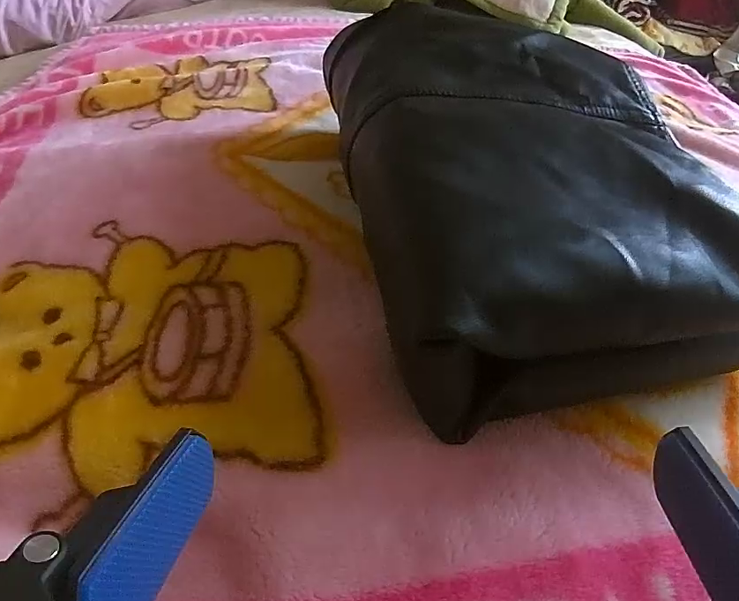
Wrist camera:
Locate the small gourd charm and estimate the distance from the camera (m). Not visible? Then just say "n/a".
n/a
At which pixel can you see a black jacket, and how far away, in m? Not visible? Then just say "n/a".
(x=556, y=200), 0.207 m
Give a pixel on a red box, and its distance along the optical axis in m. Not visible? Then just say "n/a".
n/a
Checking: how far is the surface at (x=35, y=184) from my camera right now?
It's roughly 0.343 m from the lens.
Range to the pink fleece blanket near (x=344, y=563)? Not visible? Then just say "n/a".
The pink fleece blanket near (x=344, y=563) sits about 0.178 m away.
